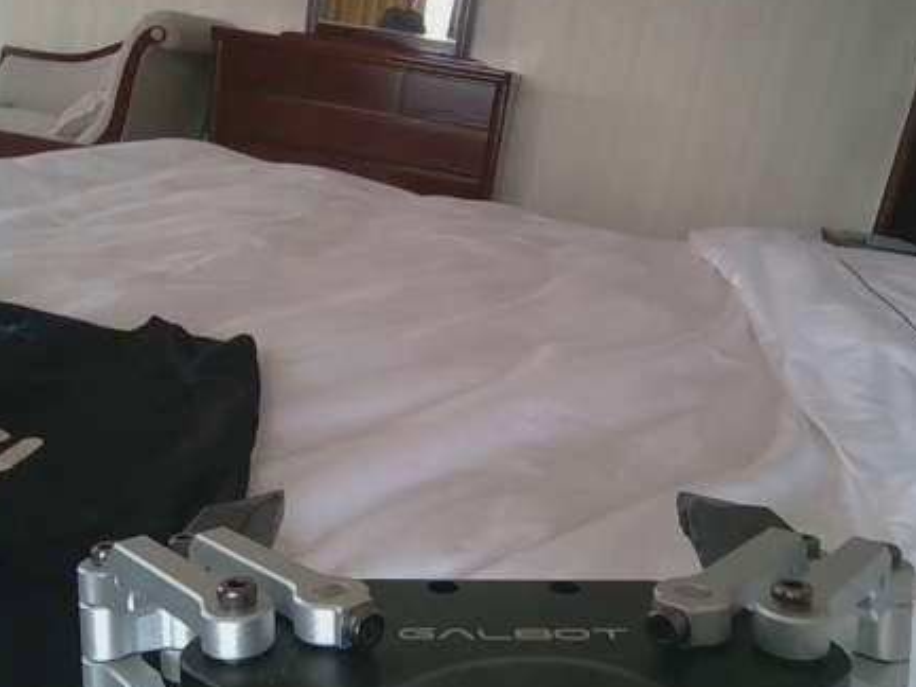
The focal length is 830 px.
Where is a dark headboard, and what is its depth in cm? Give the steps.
Location: (395, 115)
Edge pixels: (216, 83), (501, 137)
Apparent size = √((501 − 216)² + (137 − 83)²) = 290 px
True size ≈ 112.6 cm
Depth = focal length × true size / apparent size = 830 × 112.6 / 290 = 322.3 cm
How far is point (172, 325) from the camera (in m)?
0.69
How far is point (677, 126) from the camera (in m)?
3.47
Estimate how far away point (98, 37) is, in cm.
372.8
